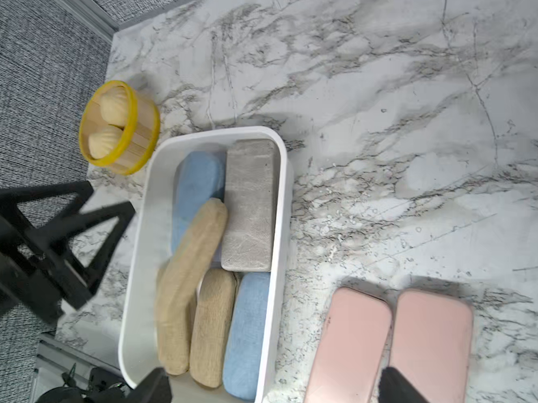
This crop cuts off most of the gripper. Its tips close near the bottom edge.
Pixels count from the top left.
Project the fingertip-to-pink case at <346, 363> vector onto the approach axis: how long is it in cm? Round it. Just the number. 15
Which way, and how far, should the hand shift sideways to be centered on the pink case at <346, 363> in cm? Round it. 8 right
